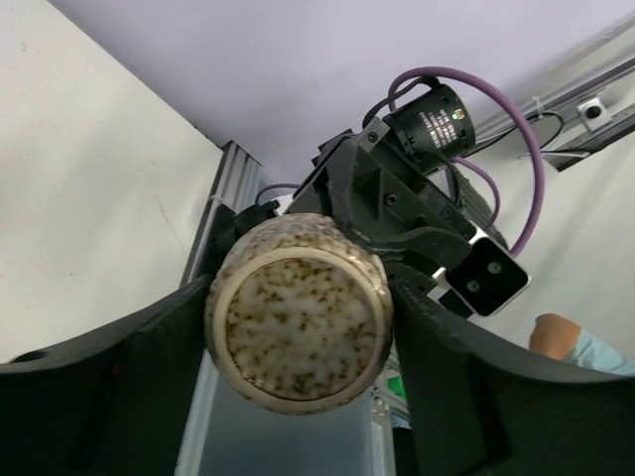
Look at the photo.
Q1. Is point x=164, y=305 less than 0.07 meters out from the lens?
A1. Nope.

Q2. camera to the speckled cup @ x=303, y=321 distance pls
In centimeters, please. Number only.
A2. 13

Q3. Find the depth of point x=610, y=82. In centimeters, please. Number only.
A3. 69

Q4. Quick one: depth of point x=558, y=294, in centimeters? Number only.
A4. 134

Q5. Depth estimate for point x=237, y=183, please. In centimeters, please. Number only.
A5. 80

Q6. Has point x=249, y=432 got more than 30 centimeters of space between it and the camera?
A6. Yep.

